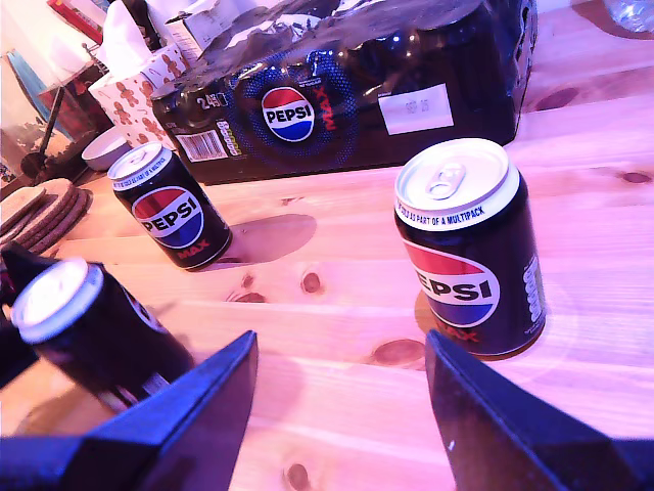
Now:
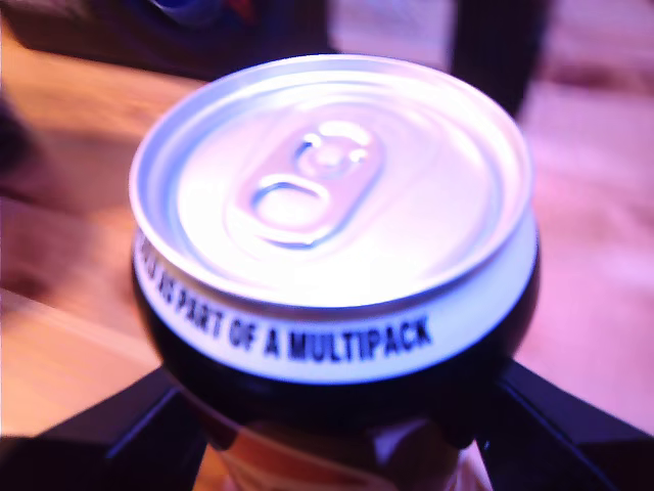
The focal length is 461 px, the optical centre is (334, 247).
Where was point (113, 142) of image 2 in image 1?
[279, 221]
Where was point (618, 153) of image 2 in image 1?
[583, 141]
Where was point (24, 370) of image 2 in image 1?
[268, 334]
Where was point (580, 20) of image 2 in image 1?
[555, 60]
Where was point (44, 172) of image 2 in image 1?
[242, 246]
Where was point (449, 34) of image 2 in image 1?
[449, 107]
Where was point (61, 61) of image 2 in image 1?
[228, 186]
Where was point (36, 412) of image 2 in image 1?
[281, 349]
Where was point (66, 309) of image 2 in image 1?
[280, 304]
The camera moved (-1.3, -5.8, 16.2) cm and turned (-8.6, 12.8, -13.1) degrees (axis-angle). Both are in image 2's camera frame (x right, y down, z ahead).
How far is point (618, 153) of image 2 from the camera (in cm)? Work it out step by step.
Match in image 1: (583, 141)
Lens distortion: small
With the camera's turn undone = (583, 141) rotated by (8.6, -12.8, 13.1) degrees = (493, 125)
Parallax in x = 493 - 618 = -125 px
Pixels from centre = 493 - 334 = 159 px
Depth = (focal length * move right - pixels from centre * move ahead) / parallax = (461 * (-1.3) - 159 * 16.2) / (-125) = (-599.3 - 2575.8) / (-125) = -3175.1 / (-125) = 25.4 cm
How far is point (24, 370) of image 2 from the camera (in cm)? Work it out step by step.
Match in image 1: (268, 334)
Lens distortion: small
With the camera's turn undone = (268, 334) rotated by (8.6, -12.8, 13.1) degrees = (149, 237)
Parallax in y = 237 - 370 = -133 px
Pixels from centre = 237 - 247 = -10 px
Depth = (focal length * move down - pixels from centre * move ahead) / parallax = (461 * (-5.8) - (-10) * 16.2) / (-133) = (-2673.8 - (-162)) / (-133) = -2511.8 / (-133) = 18.9 cm
